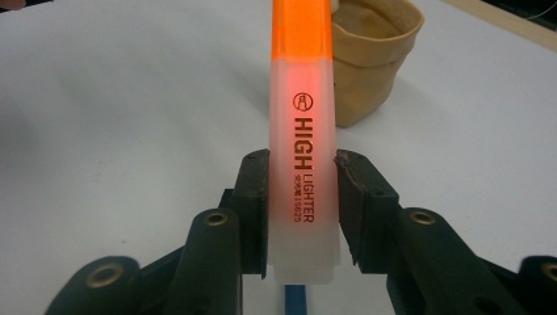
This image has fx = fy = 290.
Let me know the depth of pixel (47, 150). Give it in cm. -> 19.6
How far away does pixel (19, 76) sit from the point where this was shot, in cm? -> 23.5
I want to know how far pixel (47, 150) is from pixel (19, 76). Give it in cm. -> 9.1
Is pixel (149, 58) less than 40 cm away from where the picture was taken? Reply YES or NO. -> YES.
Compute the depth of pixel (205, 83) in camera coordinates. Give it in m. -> 0.242
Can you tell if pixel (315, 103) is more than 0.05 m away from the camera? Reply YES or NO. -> YES.
